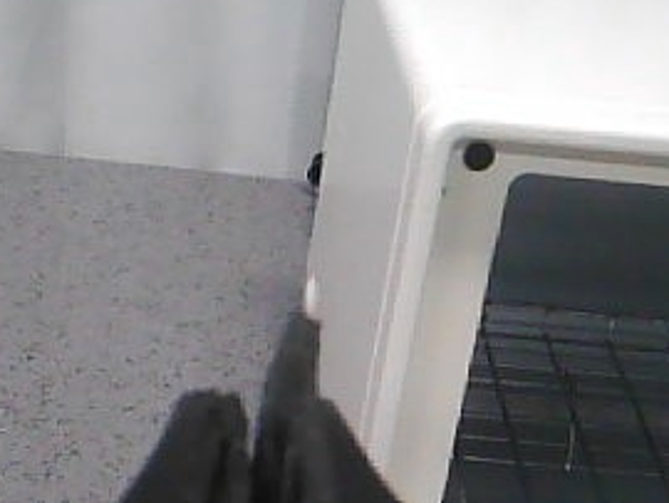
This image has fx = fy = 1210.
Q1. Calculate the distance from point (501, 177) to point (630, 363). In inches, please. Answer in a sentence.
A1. Measured in 3D, the distance from point (501, 177) to point (630, 363) is 9.1 inches.

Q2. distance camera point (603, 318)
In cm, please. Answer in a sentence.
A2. The camera sees point (603, 318) at a depth of 53.0 centimetres.

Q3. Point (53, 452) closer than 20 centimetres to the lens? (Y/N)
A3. N

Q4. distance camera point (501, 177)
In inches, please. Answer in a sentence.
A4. The distance from the camera to point (501, 177) is 12.4 inches.

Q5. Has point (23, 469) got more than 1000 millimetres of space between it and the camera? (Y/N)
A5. N

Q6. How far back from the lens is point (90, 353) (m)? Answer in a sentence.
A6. The depth of point (90, 353) is 0.551 metres.

